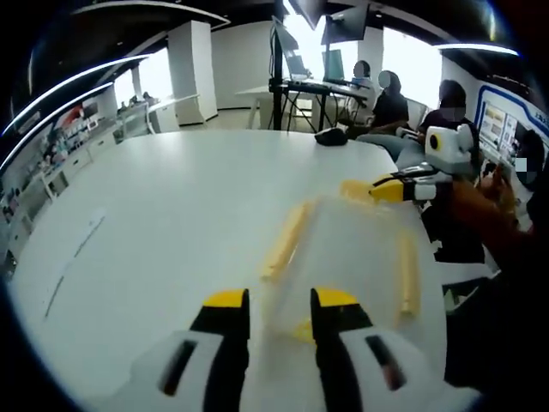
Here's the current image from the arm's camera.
**Straight-line distance, point column 198, row 235 to point column 419, row 297? Answer in inches. A rough figure will do. Leave out the unit.**
12

**Straight-line distance, point column 132, row 154 to point column 223, row 55? Answer in inches. A rough figure will do. Leave out the unit.**
217

**Straight-line distance, point column 143, row 117 to point column 187, row 82? Answer in inches. A rough figure will do. Leave out the unit.**
86

